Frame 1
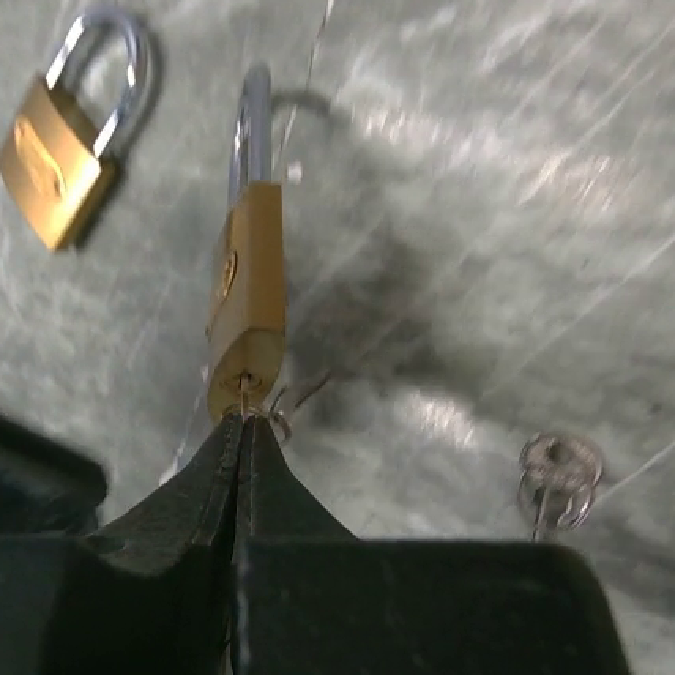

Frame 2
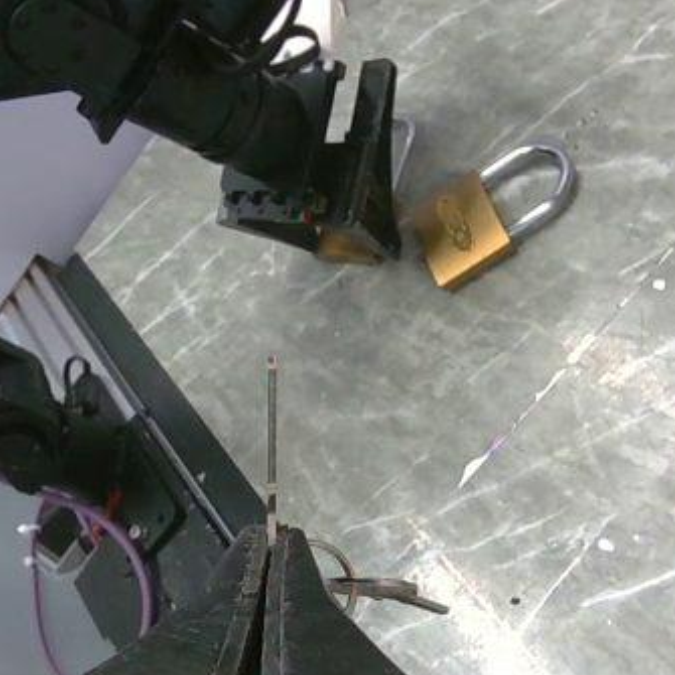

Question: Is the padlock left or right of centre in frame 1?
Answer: left

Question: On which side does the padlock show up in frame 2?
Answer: right

